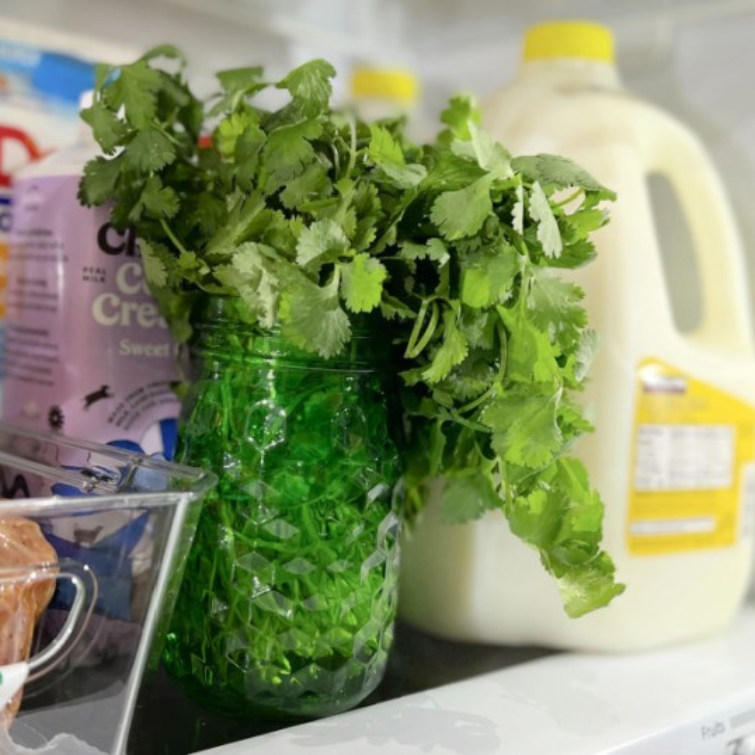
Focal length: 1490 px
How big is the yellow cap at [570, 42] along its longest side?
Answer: 3.9 centimetres
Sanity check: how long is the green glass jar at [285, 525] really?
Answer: 13.0 centimetres
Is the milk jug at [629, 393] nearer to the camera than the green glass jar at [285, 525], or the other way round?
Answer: the green glass jar
